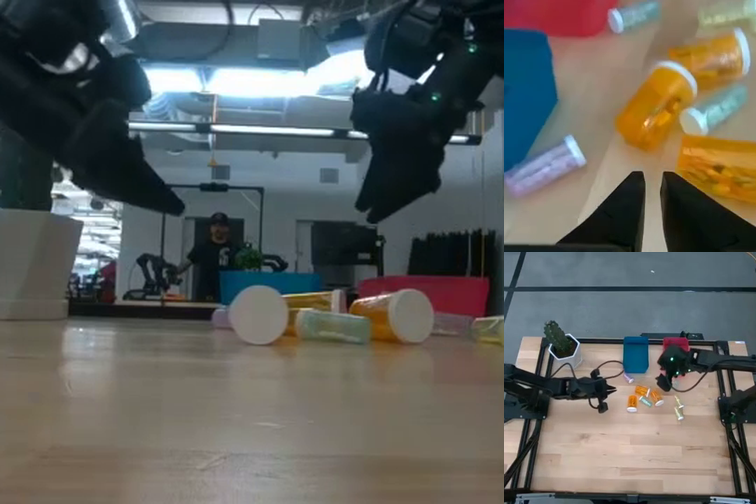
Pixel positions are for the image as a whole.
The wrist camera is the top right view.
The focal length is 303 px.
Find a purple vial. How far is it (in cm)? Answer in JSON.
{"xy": [545, 164], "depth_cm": 23.2}
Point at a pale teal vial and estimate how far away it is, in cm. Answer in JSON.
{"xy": [716, 109], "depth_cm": 25.2}
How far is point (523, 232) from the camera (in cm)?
22.1
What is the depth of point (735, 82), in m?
0.296
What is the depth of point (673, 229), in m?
0.086
